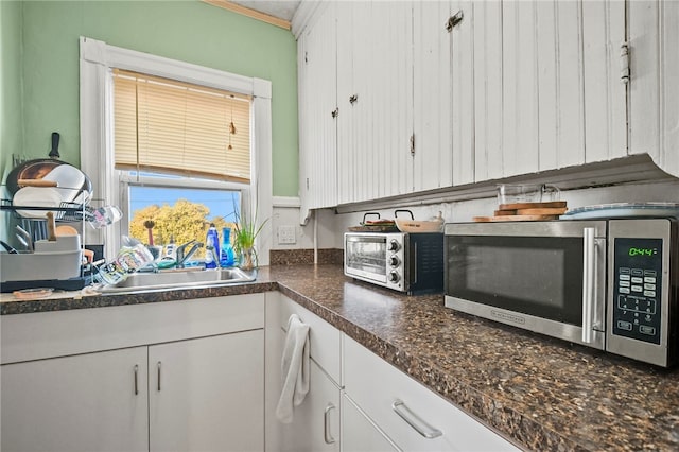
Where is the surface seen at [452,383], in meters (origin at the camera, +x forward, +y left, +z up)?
(0.53, -0.18, -0.26)

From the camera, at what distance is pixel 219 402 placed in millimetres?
1390

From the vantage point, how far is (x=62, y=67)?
65.6 inches

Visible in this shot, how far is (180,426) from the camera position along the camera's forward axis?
52.4 inches

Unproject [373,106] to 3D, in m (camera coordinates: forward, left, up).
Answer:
(1.46, -0.16, 0.54)

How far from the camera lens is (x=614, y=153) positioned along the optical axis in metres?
0.67

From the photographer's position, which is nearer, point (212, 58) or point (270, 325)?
point (270, 325)

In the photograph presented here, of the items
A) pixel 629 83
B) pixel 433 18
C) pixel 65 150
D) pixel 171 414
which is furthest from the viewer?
pixel 65 150

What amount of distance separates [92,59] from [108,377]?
160 cm

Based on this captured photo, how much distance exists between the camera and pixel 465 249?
2.98 feet

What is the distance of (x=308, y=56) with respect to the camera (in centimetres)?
214

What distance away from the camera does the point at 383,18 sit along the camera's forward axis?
136 cm

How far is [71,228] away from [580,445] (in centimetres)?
193

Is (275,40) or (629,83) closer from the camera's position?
(629,83)

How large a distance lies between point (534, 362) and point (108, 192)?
204cm

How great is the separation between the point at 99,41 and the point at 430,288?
2.10 m

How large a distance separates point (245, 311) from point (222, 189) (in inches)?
38.8

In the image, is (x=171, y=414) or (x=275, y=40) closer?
(x=171, y=414)

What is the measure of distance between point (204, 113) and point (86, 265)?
1102mm

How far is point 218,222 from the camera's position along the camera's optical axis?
2.12 metres

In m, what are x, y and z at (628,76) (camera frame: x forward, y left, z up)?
(0.64, -0.57, 0.29)

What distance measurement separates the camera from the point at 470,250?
0.89 meters

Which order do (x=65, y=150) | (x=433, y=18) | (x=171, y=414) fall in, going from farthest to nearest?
1. (x=65, y=150)
2. (x=171, y=414)
3. (x=433, y=18)
